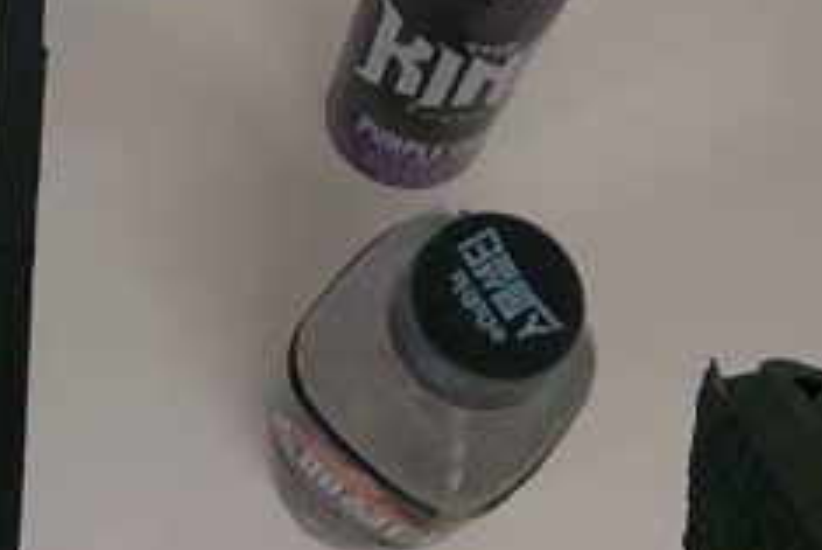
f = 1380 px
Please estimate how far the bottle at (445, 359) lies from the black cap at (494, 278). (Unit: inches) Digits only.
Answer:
0.8
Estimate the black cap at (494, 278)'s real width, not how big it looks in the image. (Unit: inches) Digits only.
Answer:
1.4
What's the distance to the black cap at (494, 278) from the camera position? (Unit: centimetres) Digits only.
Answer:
29.1
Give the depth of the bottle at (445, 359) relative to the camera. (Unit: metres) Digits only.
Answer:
0.285
